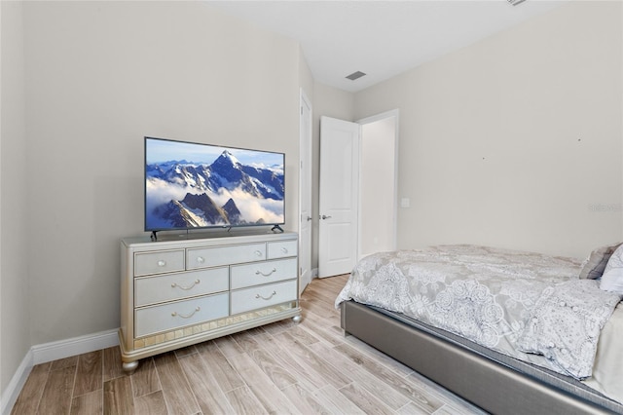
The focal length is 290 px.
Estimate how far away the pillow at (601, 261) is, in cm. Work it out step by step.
Edges: (579, 277), (622, 243)
Real size ≈ 29.2 cm
Size in the image = √((622 - 579)² + (277 - 243)²) = 55 px
Distance from the camera = focal length × real size / size in the image = 290 × 29.2 / 55 = 154.0 cm
